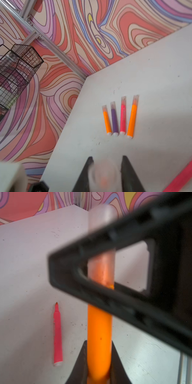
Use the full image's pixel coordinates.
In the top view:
To center on the capped pink pen seen at (123, 116), the arm must translate right.
Ignoring sideways offset, the capped pink pen seen at (123, 116) is ahead of the fingertips along the gripper's axis by twenty-five centimetres.
